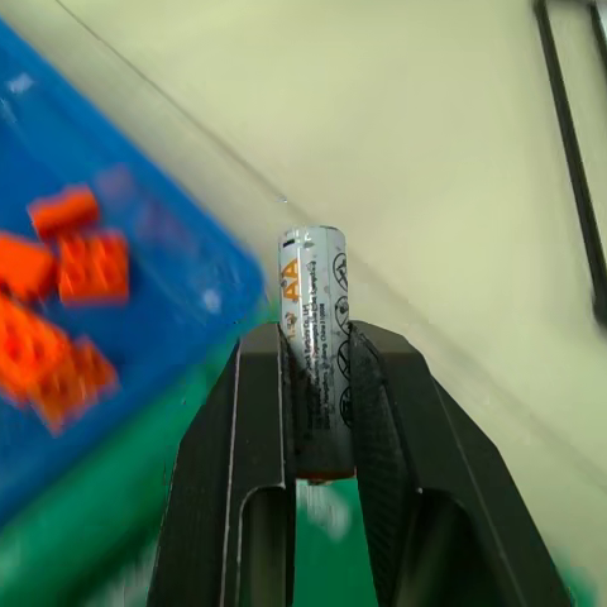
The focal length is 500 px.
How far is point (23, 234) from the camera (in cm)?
24.7
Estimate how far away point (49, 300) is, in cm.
23.0
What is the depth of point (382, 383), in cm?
7.2
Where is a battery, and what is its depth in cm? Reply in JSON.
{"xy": [312, 262], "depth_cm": 9.6}
